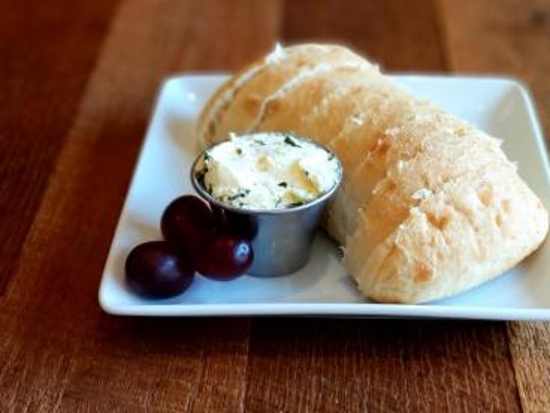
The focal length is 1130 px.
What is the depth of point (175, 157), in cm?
53.5
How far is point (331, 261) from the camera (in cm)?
47.9
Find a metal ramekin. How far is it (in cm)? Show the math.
Pixel: (271, 225)
Edge pixels: (192, 183), (311, 241)
Apparent size = sqrt((311 - 192)**2 + (241 - 183)**2) = 132 px
Physical size ~ 5.4 cm
Depth = focal length * physical size / apparent size = 1130 * 5.4 / 132 = 46.2 cm
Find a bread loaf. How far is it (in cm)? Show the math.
Pixel: (392, 174)
Edge pixels: (248, 66), (514, 264)
Apparent size = sqrt((514 - 248)**2 + (264 - 66)**2) = 332 px
Physical size ~ 13.5 cm
Depth = focal length * physical size / apparent size = 1130 * 13.5 / 332 = 45.9 cm
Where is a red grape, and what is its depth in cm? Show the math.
Pixel: (157, 270)
Edge pixels: (126, 262), (192, 279)
Apparent size = sqrt((192 - 126)**2 + (279 - 262)**2) = 68 px
Physical size ~ 2.6 cm
Depth = focal length * physical size / apparent size = 1130 * 2.6 / 68 = 43.2 cm
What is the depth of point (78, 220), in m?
0.50
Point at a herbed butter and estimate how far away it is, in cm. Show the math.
Pixel: (268, 171)
Edge pixels: (204, 171), (340, 171)
Apparent size = 340 - 204 = 136 px
Physical size ~ 5.5 cm
Depth = focal length * physical size / apparent size = 1130 * 5.5 / 136 = 45.7 cm
